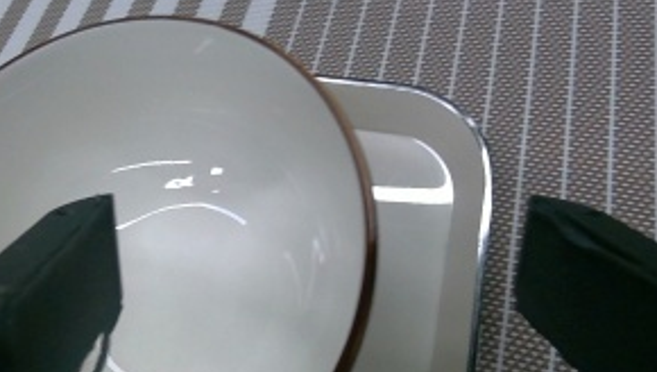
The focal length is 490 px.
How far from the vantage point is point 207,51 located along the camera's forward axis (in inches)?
4.89

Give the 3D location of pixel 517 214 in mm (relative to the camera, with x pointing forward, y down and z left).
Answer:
(161, 9, -58)

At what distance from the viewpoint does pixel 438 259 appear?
15.5cm

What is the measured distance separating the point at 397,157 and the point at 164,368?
0.10 m

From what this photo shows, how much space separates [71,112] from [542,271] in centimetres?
12.3

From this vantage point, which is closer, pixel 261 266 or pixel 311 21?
pixel 261 266

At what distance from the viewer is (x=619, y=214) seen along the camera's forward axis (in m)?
0.16

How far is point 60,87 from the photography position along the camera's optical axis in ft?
0.42

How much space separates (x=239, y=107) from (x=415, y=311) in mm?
79

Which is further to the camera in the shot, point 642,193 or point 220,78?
point 642,193

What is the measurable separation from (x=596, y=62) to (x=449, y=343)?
0.370 ft

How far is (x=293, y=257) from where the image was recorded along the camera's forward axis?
6.07 inches

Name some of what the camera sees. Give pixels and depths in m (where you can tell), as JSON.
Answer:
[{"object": "plate", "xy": [427, 289], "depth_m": 0.151}, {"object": "bowl", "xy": [168, 175]}]

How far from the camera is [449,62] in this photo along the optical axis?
18.8 centimetres

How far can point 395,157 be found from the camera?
17.0 cm

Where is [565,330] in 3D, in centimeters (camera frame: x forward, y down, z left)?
(8.7, 2.4, -3.9)

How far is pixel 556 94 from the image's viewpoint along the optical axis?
17.8cm
